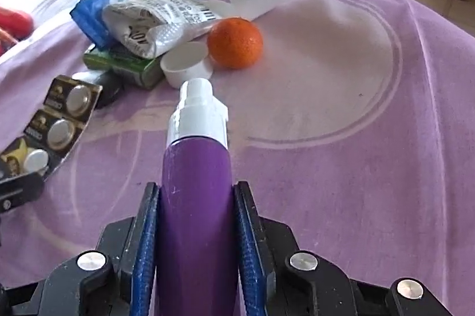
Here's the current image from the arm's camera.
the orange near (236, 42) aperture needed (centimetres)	4
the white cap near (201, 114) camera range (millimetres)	129
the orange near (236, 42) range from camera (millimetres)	230
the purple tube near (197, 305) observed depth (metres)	0.08
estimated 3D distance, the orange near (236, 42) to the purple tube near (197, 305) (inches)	7
